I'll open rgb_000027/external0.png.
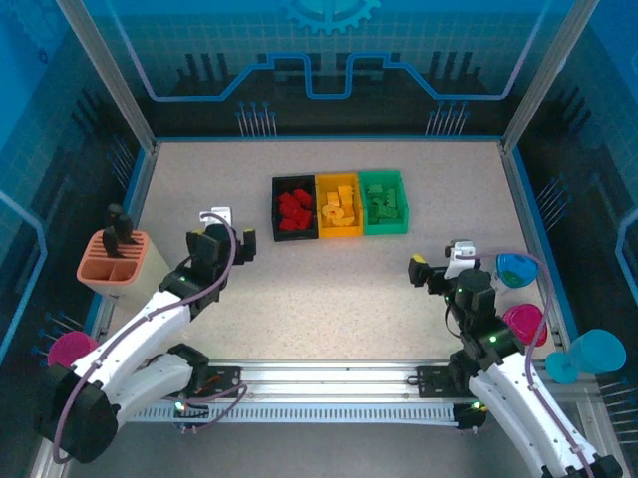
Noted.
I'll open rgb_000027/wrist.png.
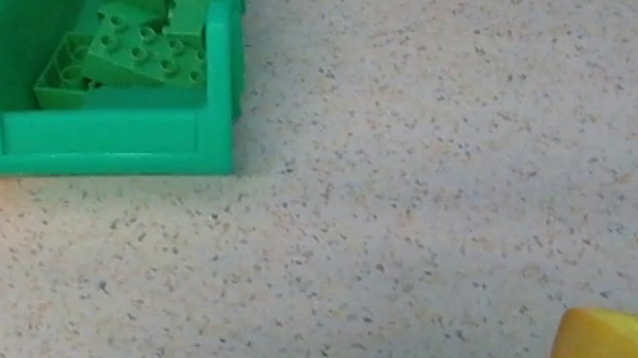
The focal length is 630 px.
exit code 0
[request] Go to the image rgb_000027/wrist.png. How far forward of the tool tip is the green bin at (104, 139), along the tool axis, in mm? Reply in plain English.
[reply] Ignoring sideways offset, the green bin at (104, 139) is ahead of the fingertips along the approach axis by 179 millimeters.
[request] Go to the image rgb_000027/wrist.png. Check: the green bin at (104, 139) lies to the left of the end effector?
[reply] yes
